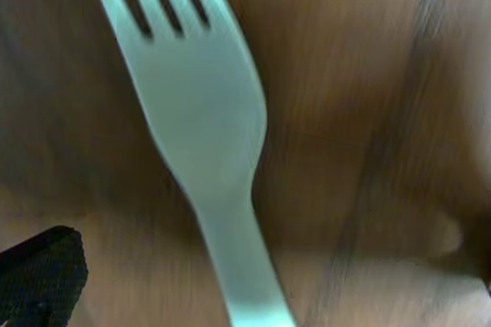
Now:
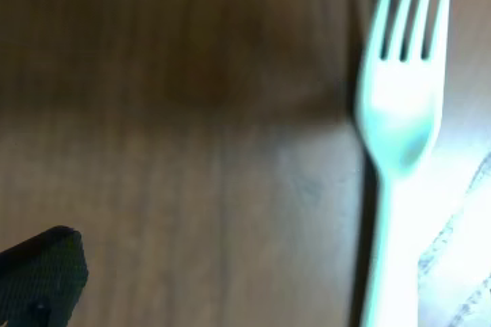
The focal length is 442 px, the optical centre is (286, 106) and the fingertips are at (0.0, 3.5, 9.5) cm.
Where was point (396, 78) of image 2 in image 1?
[176, 60]
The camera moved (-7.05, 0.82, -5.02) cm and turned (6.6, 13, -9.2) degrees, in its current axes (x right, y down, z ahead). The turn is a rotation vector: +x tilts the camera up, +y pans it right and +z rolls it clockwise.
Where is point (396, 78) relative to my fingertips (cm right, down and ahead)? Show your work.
In image 1: (176, 60)
Lens distortion: small
Without the rotation = (176, 60) rotated by (-6.6, -13, 9.2) degrees = (68, 83)
Disparity in x = 68 - 396 = -328 px
Pixels from centre = 68 - 286 = -218 px
Depth = (focal length · move right - pixels from centre · move ahead) / disparity = (442 · (-7.05) - (-218) · (-5.02)) / (-328) = (-3116.1 - 1094.36) / (-328) = -4210.46 / (-328) = 12.8 cm
Right of the camera = (x - centre x) · depth / focal length = (396 - 286) · 12.8 / 442 = 3.2 cm
Down from the camera = (y - centre y) · depth / focal length = (78 - 106) · 12.8 / 442 = -0.8 cm
From the fingertips = (right, down, depth) - fingertips = (3.2, -0.8, 12.8) - (0.0, 3.5, 9.5) = (3.2, -4.3, 3.3) cm
Would closing now pinch that exact spot? no
